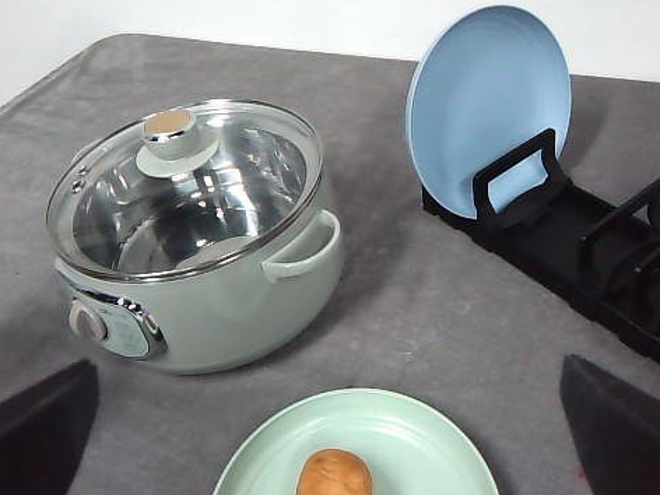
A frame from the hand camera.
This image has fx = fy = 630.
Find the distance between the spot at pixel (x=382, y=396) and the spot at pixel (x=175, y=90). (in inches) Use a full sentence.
The distance from the spot at pixel (x=382, y=396) to the spot at pixel (x=175, y=90) is 25.3 inches.
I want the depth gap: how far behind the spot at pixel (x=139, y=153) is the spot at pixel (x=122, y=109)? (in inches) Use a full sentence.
The depth of the spot at pixel (x=122, y=109) exceeds that of the spot at pixel (x=139, y=153) by 16.4 inches.
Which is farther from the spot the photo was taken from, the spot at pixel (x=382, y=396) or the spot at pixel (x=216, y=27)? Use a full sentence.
As for the spot at pixel (x=382, y=396) and the spot at pixel (x=216, y=27), the farther away is the spot at pixel (x=216, y=27).
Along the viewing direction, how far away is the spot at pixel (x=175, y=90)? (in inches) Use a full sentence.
The spot at pixel (x=175, y=90) lies at roughly 37.6 inches from the camera.
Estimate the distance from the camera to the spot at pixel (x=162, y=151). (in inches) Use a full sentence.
The spot at pixel (x=162, y=151) appears at a camera distance of 19.9 inches.
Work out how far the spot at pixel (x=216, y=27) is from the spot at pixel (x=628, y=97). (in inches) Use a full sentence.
In the real scene, the spot at pixel (x=216, y=27) and the spot at pixel (x=628, y=97) are separated by 25.2 inches, point to point.
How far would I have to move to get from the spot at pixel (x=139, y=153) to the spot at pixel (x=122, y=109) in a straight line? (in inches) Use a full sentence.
Measured point to point, the spot at pixel (x=139, y=153) and the spot at pixel (x=122, y=109) are 18.2 inches apart.
